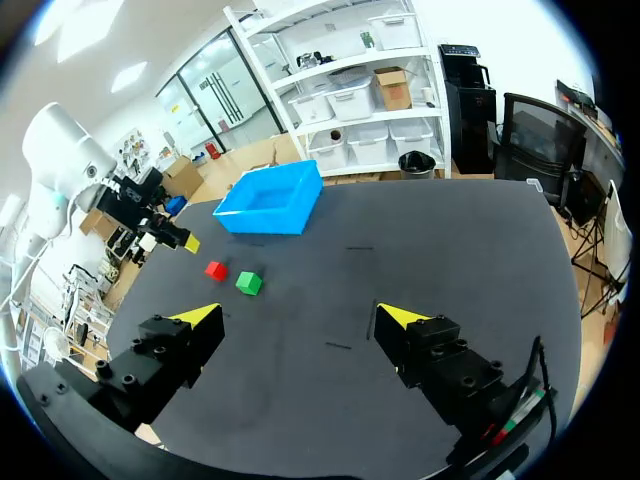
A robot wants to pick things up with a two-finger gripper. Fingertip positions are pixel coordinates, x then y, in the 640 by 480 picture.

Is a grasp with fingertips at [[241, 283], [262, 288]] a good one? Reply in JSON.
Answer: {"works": true}

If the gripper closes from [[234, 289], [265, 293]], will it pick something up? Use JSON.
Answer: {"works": true}

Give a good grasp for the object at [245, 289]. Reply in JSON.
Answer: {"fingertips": [[243, 301], [256, 270]]}

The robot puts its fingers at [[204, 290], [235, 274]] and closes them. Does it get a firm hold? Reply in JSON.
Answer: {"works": false, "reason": "slips"}

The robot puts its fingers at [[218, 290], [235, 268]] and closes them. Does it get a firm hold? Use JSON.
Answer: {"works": false, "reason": "misses"}

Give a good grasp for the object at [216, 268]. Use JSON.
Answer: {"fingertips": [[210, 283], [227, 262]]}

